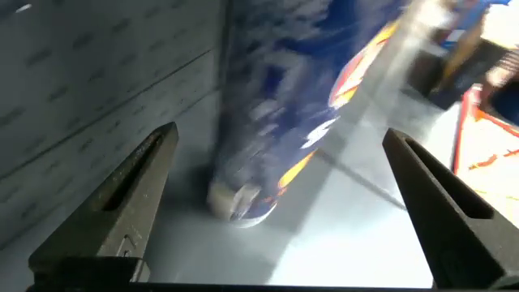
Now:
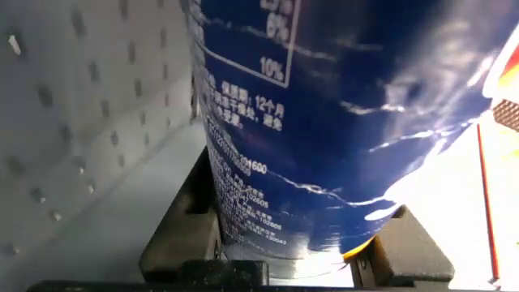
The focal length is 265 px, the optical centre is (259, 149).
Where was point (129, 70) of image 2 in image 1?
[176, 45]
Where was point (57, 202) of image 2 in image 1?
[122, 135]
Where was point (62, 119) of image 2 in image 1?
[133, 76]
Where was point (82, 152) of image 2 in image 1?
[141, 102]
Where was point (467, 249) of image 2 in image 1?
hidden
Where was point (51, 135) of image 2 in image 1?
[126, 86]
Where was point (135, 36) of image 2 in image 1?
[183, 20]
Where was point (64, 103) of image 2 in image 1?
[136, 65]
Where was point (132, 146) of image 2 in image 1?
[172, 103]
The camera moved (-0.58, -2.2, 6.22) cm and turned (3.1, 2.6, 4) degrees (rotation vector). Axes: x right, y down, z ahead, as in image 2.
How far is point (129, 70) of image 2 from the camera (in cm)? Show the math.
In image 1: (176, 45)
Lens distortion: small
Corrected for the turn = (176, 45) rotated by (-3.1, -2.6, -4) degrees = (158, 66)
Parallax in x = 158 − 129 = 29 px
Pixels from centre = 158 − 259 = -101 px
Depth = (focal length × move right − pixels from centre × move ahead) ÷ parallax = (265 × (-0.58) − (-101) × 6.22) ÷ 29 = (-153.7 − (-628.22)) ÷ 29 = 474.52 ÷ 29 = 16.4 cm
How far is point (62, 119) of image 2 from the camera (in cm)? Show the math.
In image 1: (133, 76)
Lens distortion: small
Corrected for the turn = (133, 76) rotated by (-3.1, -2.6, -4) degrees = (115, 99)
Parallax in x = 115 − 62 = 53 px
Pixels from centre = 115 − 259 = -144 px
Depth = (focal length × move right − pixels from centre × move ahead) ÷ parallax = (265 × (-0.58) − (-144) × 6.22) ÷ 53 = (-153.7 − (-895.68)) ÷ 53 = 741.98 ÷ 53 = 14.0 cm
